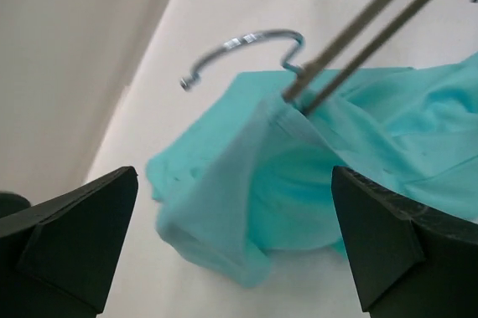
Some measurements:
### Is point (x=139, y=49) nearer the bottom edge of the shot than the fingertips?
no

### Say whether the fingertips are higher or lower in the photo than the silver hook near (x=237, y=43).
lower

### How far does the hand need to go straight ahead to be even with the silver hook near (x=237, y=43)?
35.9 centimetres

